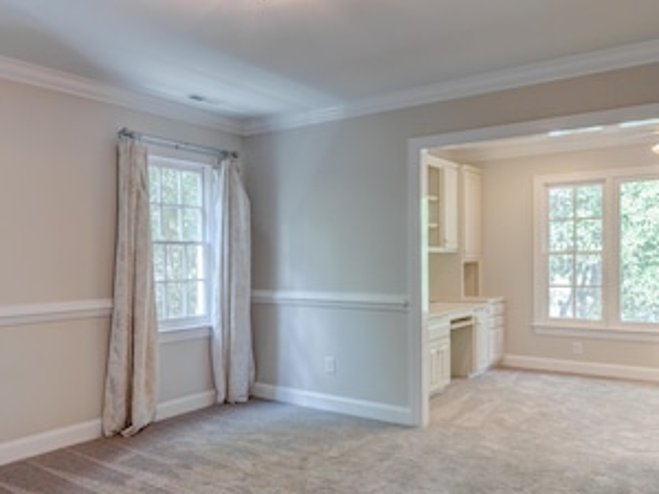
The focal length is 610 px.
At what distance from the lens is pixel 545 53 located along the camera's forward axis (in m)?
4.16

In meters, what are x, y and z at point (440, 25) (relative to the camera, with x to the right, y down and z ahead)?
(0.56, -1.19, 3.54)

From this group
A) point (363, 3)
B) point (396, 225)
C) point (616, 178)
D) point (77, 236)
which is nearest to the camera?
point (363, 3)

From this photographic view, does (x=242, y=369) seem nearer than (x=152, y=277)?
No

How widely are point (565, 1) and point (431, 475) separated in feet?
8.78

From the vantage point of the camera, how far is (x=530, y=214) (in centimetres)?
773

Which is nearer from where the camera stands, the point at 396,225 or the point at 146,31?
the point at 146,31

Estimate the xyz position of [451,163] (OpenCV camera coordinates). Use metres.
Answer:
(1.27, -0.90, 7.15)

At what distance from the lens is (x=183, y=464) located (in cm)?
373

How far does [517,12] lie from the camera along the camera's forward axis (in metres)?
3.43

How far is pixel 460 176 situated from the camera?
7.43 meters

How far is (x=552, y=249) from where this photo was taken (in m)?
7.66

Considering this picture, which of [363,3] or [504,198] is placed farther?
[504,198]

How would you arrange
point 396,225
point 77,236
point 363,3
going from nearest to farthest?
point 363,3 → point 77,236 → point 396,225

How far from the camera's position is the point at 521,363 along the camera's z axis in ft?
25.2

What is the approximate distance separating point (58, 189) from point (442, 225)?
4151 mm

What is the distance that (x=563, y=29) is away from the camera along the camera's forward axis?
373 centimetres

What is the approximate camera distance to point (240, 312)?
5.38 metres

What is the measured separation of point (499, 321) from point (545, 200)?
58.7 inches

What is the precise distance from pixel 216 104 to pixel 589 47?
8.62 feet

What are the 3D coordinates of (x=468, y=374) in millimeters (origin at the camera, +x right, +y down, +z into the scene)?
(1435, 1389, 6921)

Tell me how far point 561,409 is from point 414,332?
1.65 m

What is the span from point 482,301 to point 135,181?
4426 millimetres
